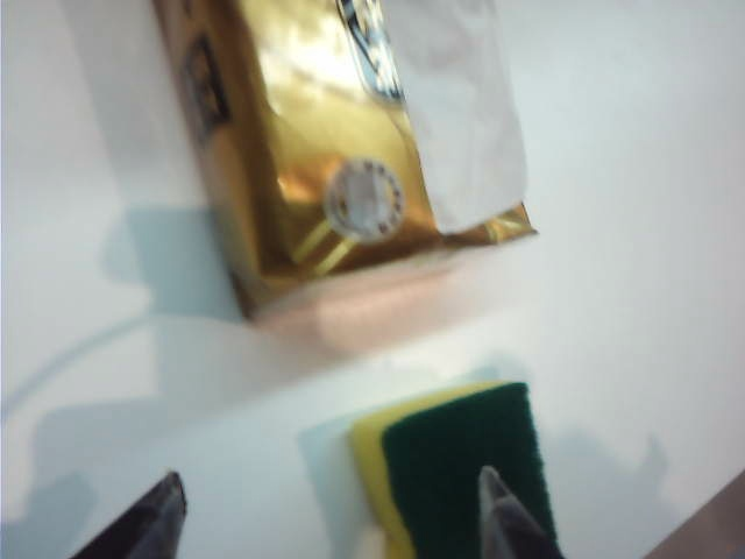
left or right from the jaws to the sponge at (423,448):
Right
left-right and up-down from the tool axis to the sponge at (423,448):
Right: 2 cm and down: 6 cm
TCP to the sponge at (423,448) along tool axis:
7 cm
